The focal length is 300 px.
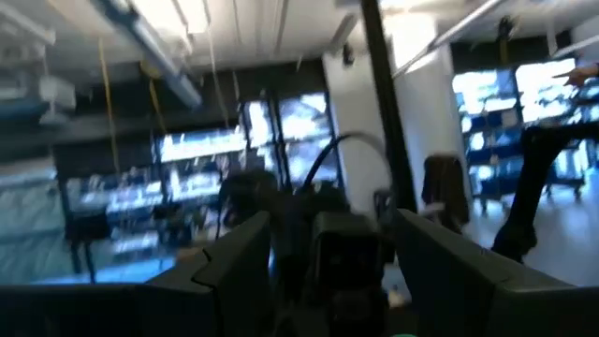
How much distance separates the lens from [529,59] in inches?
183.91

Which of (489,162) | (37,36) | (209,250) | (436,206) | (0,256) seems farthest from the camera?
(489,162)

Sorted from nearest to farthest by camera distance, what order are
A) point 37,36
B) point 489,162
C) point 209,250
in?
point 209,250
point 37,36
point 489,162

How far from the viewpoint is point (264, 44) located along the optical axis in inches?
156.66

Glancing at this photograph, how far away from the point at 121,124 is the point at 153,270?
1.93m

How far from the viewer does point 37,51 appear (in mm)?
3166

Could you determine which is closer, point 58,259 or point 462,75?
point 58,259

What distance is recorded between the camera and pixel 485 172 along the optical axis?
450.6 cm

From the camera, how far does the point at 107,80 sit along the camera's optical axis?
12.888 ft

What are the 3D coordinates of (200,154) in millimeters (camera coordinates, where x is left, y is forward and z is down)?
(1338, 3976, -216)

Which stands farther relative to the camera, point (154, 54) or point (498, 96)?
point (498, 96)

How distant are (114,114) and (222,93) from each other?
141.7 centimetres

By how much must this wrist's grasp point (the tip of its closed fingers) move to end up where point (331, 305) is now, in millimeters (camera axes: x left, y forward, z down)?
(-9, 87, 68)

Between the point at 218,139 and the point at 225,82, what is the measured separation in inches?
32.56

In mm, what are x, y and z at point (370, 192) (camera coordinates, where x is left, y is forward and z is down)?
(-1079, 4854, 336)

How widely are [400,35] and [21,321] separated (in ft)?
15.60

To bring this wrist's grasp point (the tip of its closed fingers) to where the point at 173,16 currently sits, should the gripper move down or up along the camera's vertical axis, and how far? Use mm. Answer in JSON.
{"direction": "up", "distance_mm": 1591}

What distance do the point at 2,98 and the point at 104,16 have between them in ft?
8.72

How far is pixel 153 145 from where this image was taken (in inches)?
154.94

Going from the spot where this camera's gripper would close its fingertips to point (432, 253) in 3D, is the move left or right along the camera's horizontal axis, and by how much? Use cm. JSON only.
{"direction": "right", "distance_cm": 2.3}

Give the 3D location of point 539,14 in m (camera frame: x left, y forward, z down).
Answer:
(-3.379, 4.278, -2.238)

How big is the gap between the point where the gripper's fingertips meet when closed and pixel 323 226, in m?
0.11

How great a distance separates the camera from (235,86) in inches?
164.59

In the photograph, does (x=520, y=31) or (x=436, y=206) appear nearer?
(x=436, y=206)

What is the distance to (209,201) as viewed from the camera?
3.92 metres

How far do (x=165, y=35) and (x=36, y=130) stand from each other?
2175 millimetres

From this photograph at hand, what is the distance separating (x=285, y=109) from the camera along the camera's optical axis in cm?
453.8
